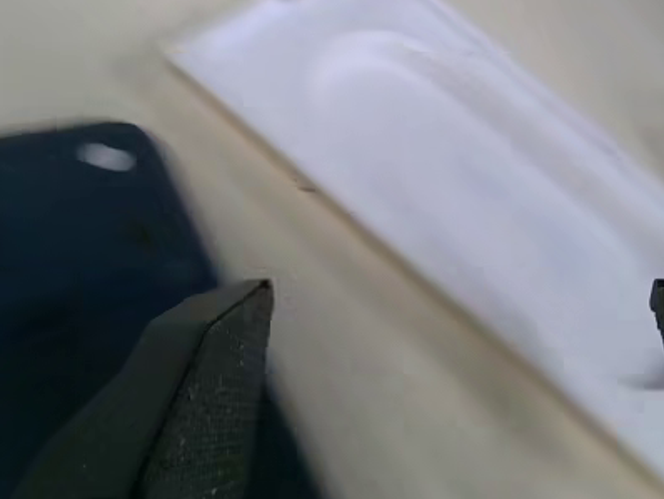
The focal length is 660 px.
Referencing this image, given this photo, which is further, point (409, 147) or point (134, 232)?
point (409, 147)

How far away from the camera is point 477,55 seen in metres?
0.219

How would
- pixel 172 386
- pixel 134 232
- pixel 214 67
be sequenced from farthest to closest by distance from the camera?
pixel 214 67 > pixel 134 232 > pixel 172 386

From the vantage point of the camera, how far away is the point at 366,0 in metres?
0.218

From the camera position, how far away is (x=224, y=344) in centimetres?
8.2

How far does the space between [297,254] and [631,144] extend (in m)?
0.132

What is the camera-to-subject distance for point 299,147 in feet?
0.573

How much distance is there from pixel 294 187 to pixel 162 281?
4.8 cm

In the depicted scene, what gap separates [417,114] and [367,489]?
111mm

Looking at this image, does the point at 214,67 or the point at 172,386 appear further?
the point at 214,67

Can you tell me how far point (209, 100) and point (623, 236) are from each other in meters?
0.125

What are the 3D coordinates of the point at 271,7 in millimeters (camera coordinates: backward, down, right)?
(-203, -74, -18)

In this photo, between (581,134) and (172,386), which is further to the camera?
(581,134)

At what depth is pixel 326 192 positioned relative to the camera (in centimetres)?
16.9

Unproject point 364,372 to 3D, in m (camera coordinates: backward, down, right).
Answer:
(-0.144, 0.027, 0.007)

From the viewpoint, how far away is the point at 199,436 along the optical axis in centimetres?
7.3

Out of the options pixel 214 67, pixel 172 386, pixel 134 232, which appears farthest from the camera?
pixel 214 67

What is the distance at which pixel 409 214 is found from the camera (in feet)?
0.565

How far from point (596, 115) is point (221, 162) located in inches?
5.22

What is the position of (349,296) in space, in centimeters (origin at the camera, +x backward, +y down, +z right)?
(-15.4, 1.1, 0.4)

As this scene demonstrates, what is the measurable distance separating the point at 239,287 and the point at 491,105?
0.133 m

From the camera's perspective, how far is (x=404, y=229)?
16.9 cm

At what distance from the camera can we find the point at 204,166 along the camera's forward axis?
0.540ft
